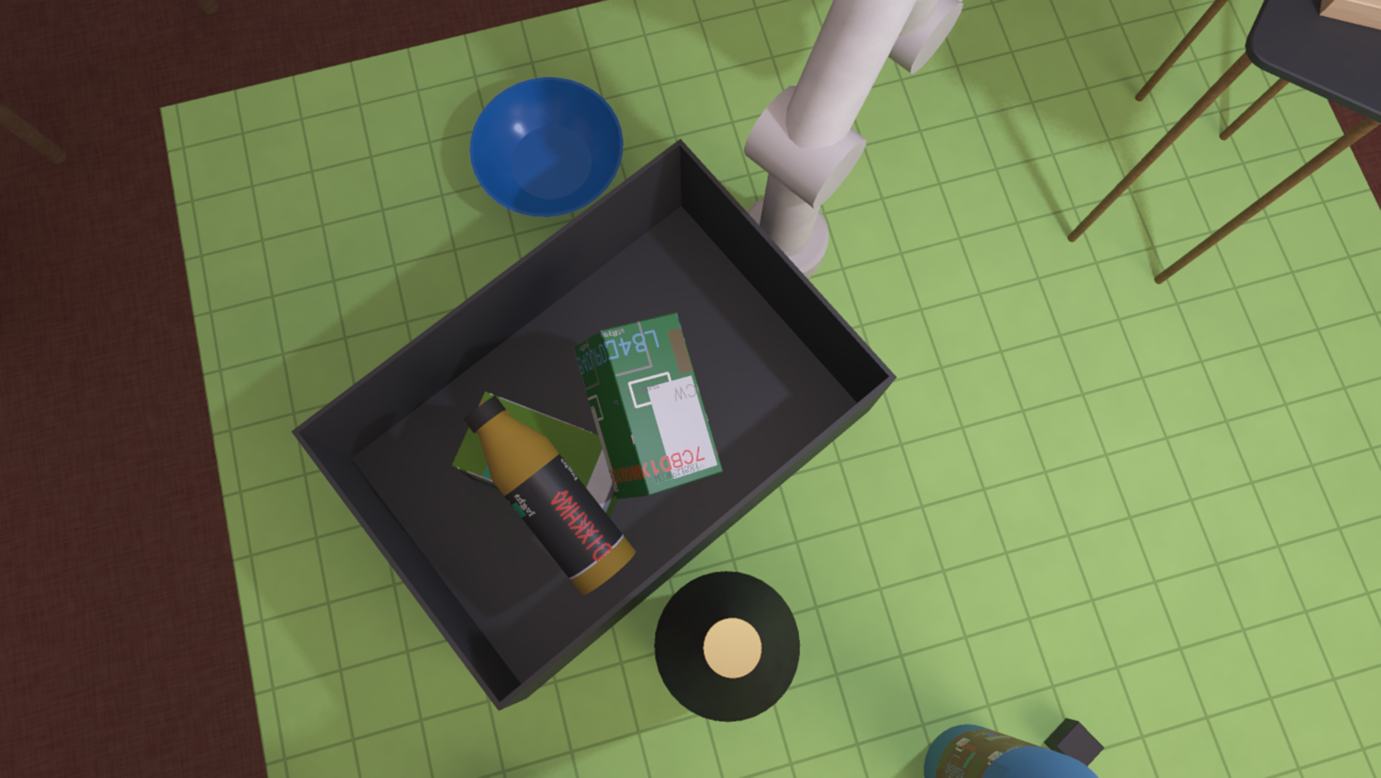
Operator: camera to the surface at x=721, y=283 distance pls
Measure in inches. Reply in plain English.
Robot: The surface at x=721, y=283 appears at a camera distance of 34.6 in.
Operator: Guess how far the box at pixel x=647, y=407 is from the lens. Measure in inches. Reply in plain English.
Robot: From the lens, the box at pixel x=647, y=407 is about 27.7 in away.
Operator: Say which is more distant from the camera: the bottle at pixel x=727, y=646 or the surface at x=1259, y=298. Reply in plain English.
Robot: When the bottle at pixel x=727, y=646 and the surface at x=1259, y=298 are compared by camera distance, the farther is the surface at x=1259, y=298.
